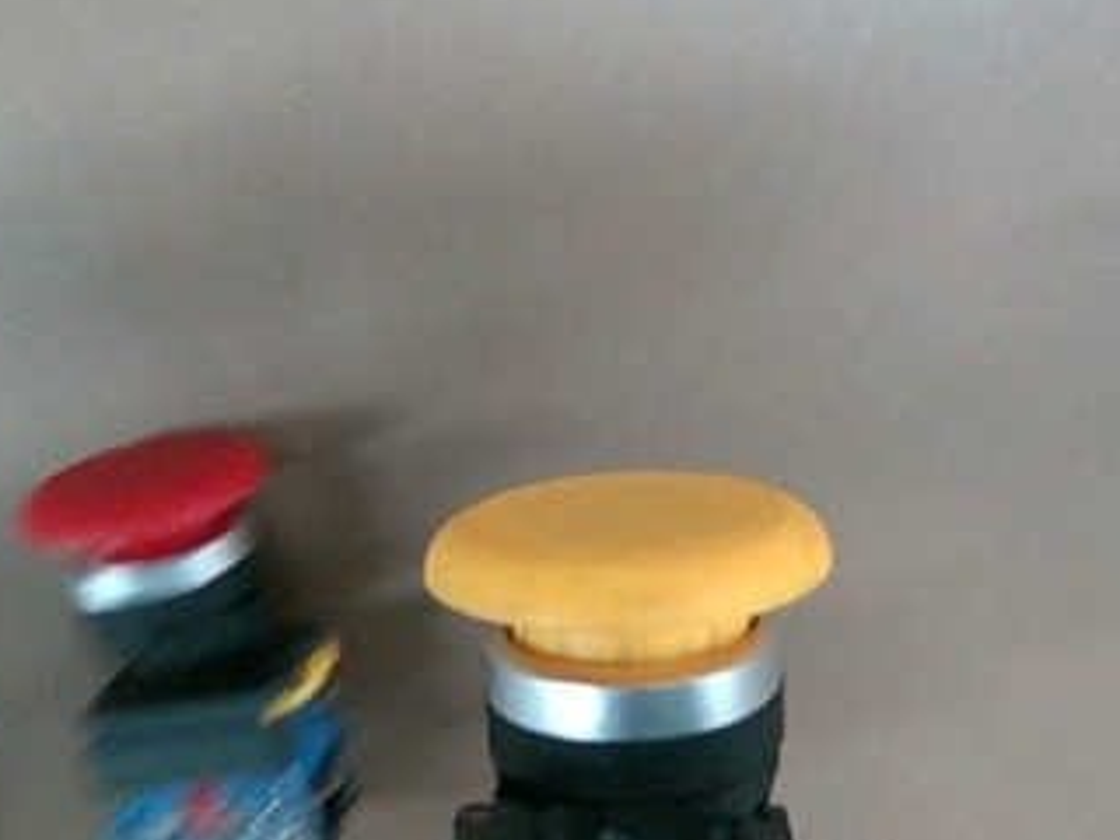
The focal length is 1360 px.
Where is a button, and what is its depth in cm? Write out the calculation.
Pixel: (610, 568)
Endpoints: (425, 567), (827, 567)
Apparent size = 827 - 425 = 402 px
Actual size ≈ 3.9 cm
Depth = focal length * actual size / apparent size = 1360 * 3.9 / 402 = 13.2 cm
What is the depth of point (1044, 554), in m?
0.25
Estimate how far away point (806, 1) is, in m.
0.23
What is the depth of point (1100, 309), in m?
0.24
